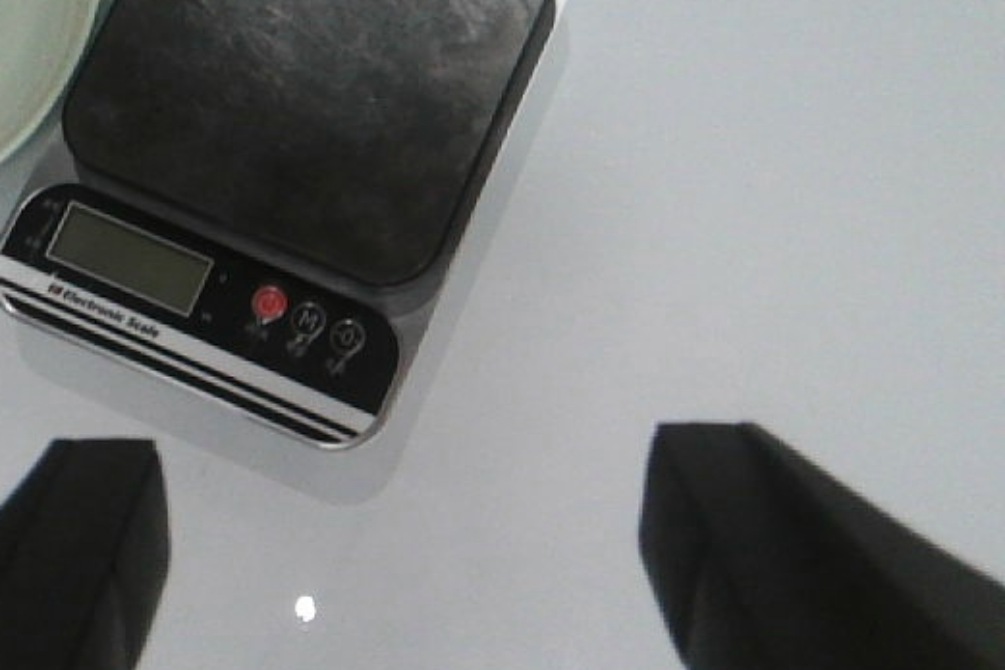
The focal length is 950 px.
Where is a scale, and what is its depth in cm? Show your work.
Position in the image: (303, 76)
Endpoints: (96, 40), (473, 203)
Apparent size = sqrt((473 - 96)**2 + (203 - 40)**2) = 411 px
Physical size ~ 13.9 cm
Depth = focal length * physical size / apparent size = 950 * 13.9 / 411 = 32.1 cm
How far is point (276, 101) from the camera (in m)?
0.319
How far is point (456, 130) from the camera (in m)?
0.316
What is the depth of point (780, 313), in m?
0.342
